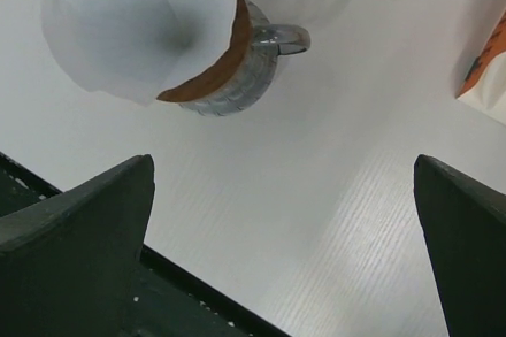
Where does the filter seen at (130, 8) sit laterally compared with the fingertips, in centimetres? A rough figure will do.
10 cm left
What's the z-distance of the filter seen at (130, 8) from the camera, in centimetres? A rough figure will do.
28 cm
